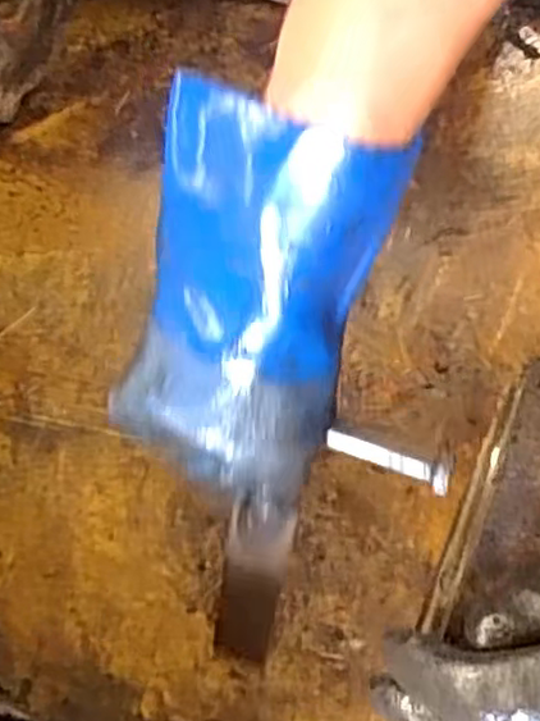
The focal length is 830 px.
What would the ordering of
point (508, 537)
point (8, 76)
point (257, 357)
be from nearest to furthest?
point (257, 357) < point (508, 537) < point (8, 76)

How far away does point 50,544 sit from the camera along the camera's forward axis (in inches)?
23.95

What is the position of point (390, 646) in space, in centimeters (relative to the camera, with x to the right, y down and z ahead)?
(5.3, 12.3, 37.7)

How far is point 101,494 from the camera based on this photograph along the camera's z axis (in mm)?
619

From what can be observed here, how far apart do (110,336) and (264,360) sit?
0.363 m

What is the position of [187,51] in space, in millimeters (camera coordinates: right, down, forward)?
(-84, -314, 810)

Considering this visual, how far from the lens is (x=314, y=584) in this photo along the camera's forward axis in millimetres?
583

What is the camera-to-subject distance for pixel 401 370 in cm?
64.4

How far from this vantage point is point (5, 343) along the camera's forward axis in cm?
67.8

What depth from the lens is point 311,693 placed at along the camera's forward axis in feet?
1.832

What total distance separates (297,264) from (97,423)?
0.365 metres

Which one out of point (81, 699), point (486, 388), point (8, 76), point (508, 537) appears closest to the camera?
point (508, 537)

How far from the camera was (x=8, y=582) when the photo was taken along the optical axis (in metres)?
0.599

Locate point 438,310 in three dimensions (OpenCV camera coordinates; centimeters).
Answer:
(13.6, -4.1, 66.3)

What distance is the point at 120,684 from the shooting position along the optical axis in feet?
1.862

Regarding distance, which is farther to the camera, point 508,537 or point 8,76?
point 8,76

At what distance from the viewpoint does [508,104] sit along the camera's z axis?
2.473ft

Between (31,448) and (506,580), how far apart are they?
1.286 ft

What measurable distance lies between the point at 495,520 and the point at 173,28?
638mm

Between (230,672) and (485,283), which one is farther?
(485,283)

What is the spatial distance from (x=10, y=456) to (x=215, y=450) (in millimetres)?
327

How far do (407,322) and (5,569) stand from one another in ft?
1.141

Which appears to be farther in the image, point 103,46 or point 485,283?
point 103,46
